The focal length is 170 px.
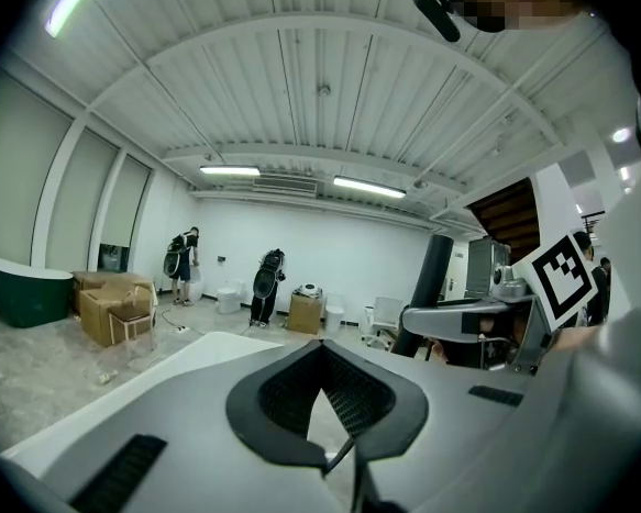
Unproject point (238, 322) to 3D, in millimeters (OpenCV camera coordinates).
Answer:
(-1491, 1198, 2708)

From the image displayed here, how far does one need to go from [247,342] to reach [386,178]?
10.158 feet

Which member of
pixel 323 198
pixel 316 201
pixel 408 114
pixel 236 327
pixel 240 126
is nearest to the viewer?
pixel 408 114

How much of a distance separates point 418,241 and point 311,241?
2637 millimetres

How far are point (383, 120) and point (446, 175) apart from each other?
60.03 inches

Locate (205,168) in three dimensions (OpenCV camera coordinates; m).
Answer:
(-2.038, -1.560, 2.382)

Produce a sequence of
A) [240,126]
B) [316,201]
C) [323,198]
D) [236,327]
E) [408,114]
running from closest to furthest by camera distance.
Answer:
[408,114], [240,126], [236,327], [316,201], [323,198]

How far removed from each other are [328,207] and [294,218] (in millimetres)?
853

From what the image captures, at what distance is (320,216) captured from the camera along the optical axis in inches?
147.10

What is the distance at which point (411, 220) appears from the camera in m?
3.400

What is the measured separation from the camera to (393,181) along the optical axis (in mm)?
2753

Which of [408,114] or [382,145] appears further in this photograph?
[382,145]

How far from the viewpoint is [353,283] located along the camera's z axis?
144.98 inches

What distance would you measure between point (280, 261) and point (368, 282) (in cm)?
210.4

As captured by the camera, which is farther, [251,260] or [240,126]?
[251,260]

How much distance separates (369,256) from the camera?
372.0 cm

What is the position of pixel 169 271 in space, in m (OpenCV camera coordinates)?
(-2.765, 0.284, 2.424)

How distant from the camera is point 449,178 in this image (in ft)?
7.290

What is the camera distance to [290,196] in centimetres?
329.2

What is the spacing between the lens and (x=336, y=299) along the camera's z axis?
3389 mm

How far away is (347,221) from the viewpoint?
3.747 meters

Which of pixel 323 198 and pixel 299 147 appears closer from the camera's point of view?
pixel 299 147

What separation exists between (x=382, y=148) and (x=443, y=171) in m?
1.122
